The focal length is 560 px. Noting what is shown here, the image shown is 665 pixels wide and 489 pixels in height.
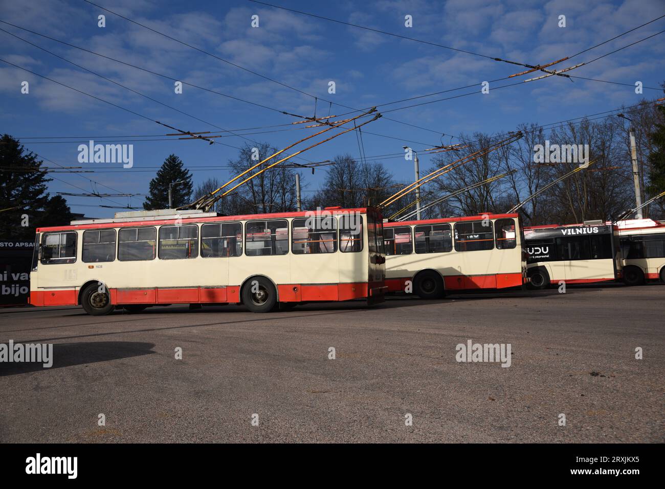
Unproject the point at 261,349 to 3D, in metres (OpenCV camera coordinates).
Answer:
(-1.18, 1.73, 9.23)

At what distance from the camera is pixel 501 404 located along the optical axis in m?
5.17

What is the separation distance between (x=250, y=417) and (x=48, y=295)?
53.3ft

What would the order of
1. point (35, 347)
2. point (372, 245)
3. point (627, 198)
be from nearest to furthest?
point (35, 347), point (372, 245), point (627, 198)

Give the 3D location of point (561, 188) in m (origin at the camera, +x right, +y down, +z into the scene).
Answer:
(18.86, -4.59, 46.03)

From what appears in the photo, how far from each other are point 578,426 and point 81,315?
18.0 meters

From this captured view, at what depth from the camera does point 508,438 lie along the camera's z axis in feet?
13.6

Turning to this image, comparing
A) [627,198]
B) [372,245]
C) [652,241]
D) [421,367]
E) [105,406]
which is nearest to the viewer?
[105,406]

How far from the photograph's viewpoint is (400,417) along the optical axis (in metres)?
4.82

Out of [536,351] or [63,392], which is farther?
[536,351]

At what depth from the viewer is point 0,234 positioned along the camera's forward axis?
4869 cm

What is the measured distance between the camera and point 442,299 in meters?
21.2

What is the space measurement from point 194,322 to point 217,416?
989cm

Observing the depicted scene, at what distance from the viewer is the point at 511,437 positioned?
4.18 meters

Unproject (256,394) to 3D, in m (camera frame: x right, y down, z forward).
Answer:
(-0.81, 1.59, 5.90)

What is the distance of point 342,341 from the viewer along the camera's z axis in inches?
388

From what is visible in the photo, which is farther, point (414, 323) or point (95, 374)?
point (414, 323)

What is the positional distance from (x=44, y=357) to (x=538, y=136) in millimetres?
45977

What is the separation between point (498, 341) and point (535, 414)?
445 cm

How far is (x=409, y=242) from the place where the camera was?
22.6 meters

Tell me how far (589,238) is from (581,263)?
1.26 m

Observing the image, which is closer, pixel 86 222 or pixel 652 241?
pixel 86 222

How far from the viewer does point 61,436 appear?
15.2ft
